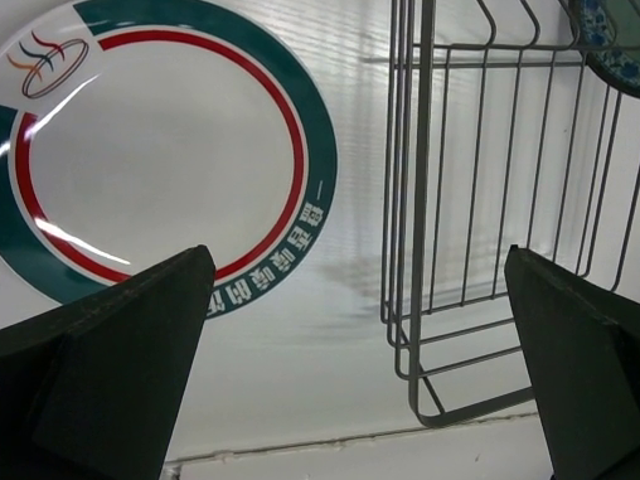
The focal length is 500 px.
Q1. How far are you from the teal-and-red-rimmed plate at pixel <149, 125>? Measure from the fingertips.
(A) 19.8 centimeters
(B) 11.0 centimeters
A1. A

